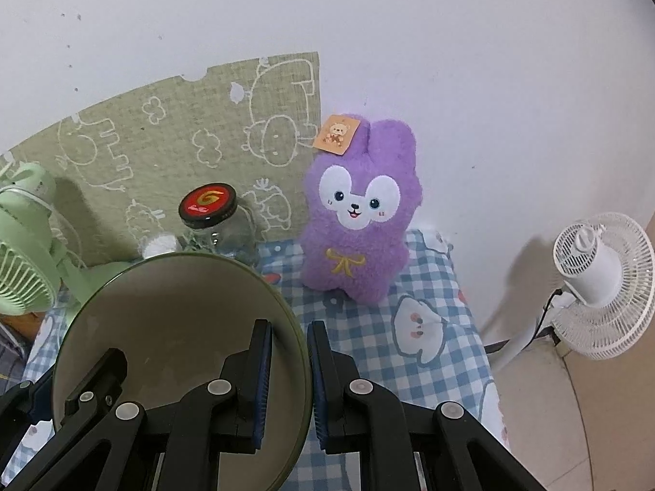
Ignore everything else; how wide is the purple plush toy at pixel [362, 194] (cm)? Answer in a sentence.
The real-world width of the purple plush toy at pixel [362, 194] is close to 12.3cm.
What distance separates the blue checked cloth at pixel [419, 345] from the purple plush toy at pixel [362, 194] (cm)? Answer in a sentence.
The blue checked cloth at pixel [419, 345] and the purple plush toy at pixel [362, 194] sit about 18.6cm from each other.
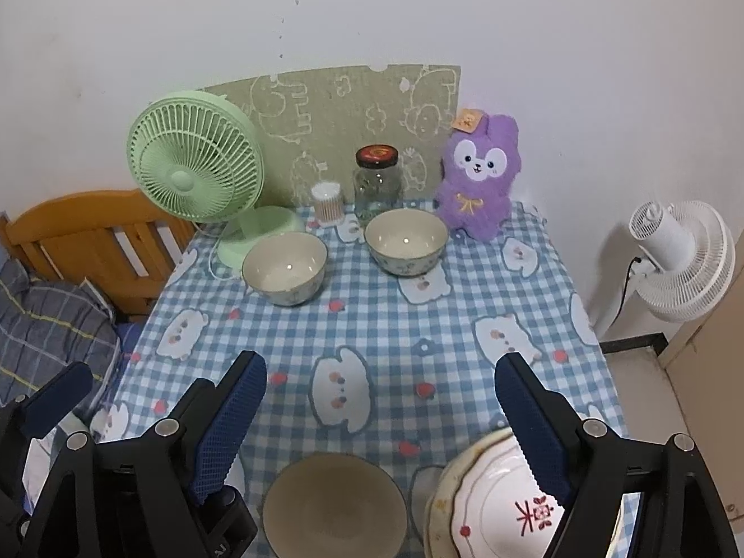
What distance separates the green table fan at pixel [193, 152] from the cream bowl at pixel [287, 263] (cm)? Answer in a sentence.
The green table fan at pixel [193, 152] and the cream bowl at pixel [287, 263] sit about 22.2cm from each other.
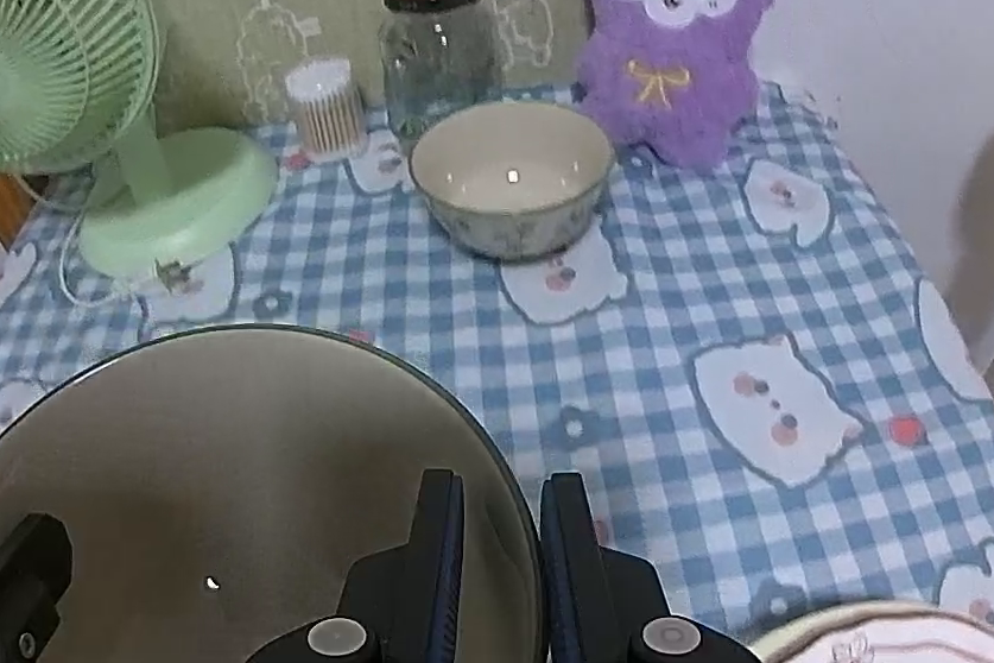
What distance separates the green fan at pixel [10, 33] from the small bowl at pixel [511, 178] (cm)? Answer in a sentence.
The green fan at pixel [10, 33] and the small bowl at pixel [511, 178] sit about 32.5cm from each other.
